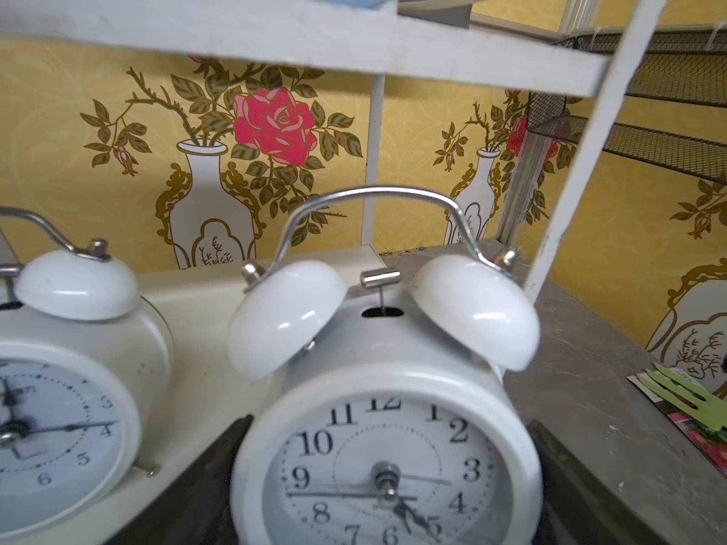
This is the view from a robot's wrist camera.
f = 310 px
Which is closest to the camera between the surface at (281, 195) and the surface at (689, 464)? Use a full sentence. For the surface at (281, 195) versus the surface at (689, 464), closer to the camera is the surface at (689, 464).
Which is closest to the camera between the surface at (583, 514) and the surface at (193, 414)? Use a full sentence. For the surface at (583, 514) versus the surface at (193, 414), closer to the camera is the surface at (583, 514).
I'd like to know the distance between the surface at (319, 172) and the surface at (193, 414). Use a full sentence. The 3D distance between the surface at (319, 172) and the surface at (193, 414) comes to 0.449 meters.
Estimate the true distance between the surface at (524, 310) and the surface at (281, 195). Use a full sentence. Measured in 3D, the distance from the surface at (524, 310) to the surface at (281, 195) is 0.530 meters.
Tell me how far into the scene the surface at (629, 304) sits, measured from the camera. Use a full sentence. From where the picture was taken, the surface at (629, 304) is about 0.539 meters away.
